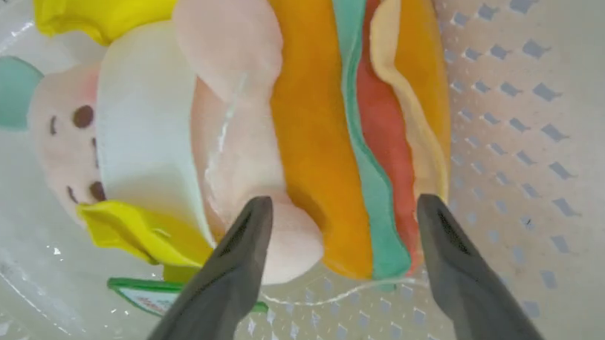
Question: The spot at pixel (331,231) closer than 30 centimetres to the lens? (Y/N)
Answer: Y

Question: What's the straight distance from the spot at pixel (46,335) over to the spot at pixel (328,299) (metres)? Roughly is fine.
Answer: 0.17 metres

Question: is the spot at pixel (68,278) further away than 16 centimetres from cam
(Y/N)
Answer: Y

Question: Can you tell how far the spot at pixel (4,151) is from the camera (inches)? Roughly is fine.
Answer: 8 inches

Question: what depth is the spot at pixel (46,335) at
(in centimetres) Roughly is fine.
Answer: 22 centimetres

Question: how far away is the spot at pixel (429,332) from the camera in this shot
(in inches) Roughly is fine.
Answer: 5 inches

